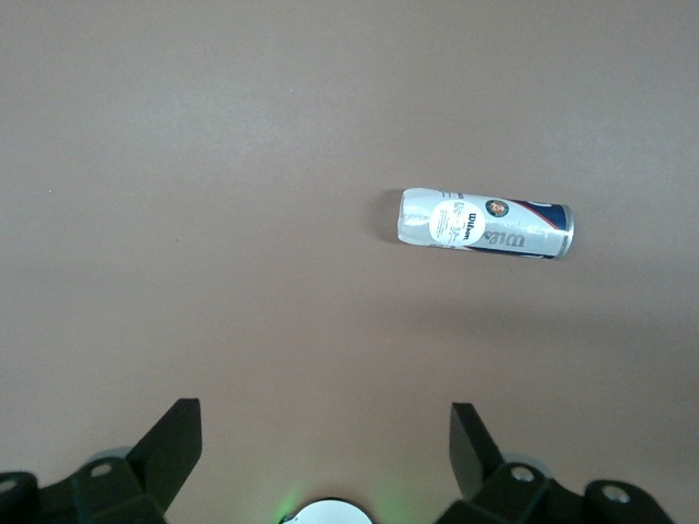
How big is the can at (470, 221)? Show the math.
True size ≈ 22.0 cm
Endpoints: (398, 214), (572, 233)
Apparent size = √((572 - 398)² + (233 - 214)²) = 175 px
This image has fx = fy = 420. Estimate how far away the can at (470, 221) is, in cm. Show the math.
Distance = focal length × true size / apparent size = 420 × 22.0 / 175 = 52.8 cm
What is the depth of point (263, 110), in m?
0.58
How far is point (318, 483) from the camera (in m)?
0.70
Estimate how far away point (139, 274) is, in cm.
63.9
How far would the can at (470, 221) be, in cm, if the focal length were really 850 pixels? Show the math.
Distance = focal length × true size / apparent size = 850 × 22.0 / 175 = 106.9 cm
